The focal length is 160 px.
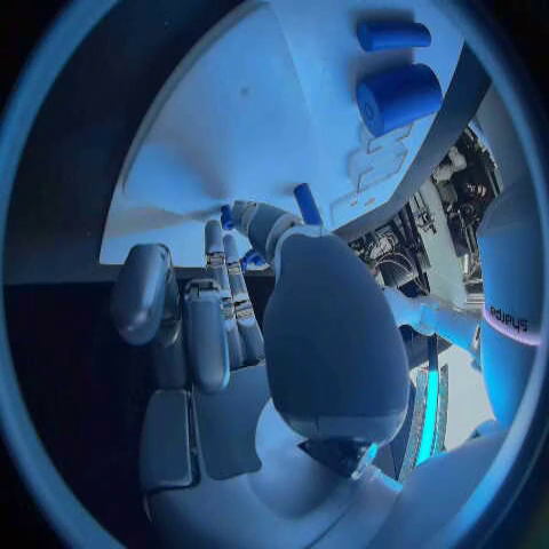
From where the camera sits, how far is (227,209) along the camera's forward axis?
0.12 m

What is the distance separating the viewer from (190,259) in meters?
0.21

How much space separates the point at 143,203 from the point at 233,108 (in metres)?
0.08

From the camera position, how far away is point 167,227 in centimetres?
12.2

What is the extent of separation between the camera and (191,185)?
9.3 centimetres

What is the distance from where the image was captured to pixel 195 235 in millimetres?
157

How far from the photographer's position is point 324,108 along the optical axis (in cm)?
7.9

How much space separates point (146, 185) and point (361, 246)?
1.75 m

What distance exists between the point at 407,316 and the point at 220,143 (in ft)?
2.00

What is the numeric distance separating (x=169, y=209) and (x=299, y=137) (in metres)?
0.11

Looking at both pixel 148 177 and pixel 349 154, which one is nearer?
pixel 148 177

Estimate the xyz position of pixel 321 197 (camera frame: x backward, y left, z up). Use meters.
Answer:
(-0.193, -0.070, 0.084)

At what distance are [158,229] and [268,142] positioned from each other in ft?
0.37

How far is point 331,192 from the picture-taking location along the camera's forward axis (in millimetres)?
191

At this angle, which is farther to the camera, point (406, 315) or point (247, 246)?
point (406, 315)

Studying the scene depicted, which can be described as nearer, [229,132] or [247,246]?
[229,132]

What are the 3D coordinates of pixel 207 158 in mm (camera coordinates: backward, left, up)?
(-82, 40, 59)

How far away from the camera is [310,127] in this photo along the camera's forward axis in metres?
0.09

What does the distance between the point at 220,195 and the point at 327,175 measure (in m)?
0.12

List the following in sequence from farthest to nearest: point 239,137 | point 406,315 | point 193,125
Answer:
point 406,315 → point 239,137 → point 193,125

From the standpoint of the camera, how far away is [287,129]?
0.288 feet

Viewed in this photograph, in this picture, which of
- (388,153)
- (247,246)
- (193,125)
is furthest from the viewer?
(247,246)

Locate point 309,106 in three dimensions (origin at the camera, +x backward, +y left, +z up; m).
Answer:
(-0.076, -0.025, 0.088)
